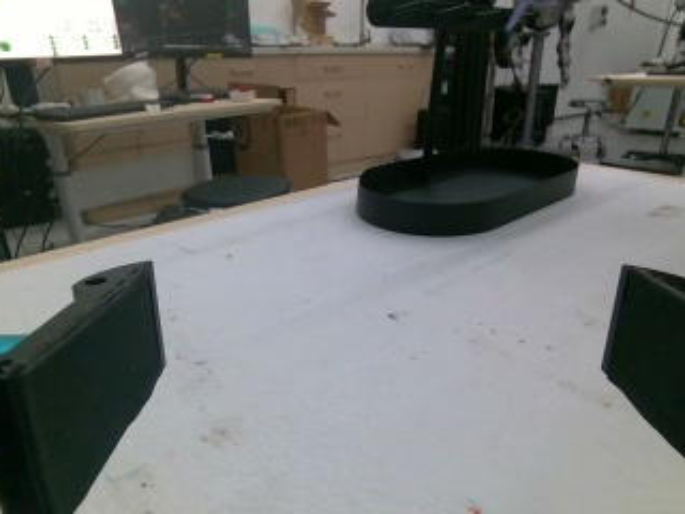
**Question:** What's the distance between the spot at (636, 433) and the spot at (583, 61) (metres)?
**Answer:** 4.922 m

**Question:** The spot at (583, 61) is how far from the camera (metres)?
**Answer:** 4.249 m

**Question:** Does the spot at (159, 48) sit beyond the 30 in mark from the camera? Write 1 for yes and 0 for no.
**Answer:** 1

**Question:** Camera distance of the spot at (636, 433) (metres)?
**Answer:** 0.197 m

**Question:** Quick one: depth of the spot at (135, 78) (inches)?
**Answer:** 66.1 in

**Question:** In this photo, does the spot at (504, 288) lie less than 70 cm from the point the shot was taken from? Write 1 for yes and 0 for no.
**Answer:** 1

